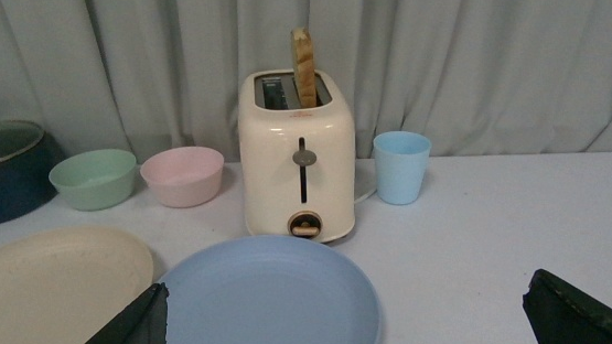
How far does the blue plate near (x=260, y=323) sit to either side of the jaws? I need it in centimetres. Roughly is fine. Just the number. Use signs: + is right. -4
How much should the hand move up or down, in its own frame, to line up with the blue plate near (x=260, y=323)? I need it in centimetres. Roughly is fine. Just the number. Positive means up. -26
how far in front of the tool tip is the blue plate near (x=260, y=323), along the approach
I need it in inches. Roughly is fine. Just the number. 9
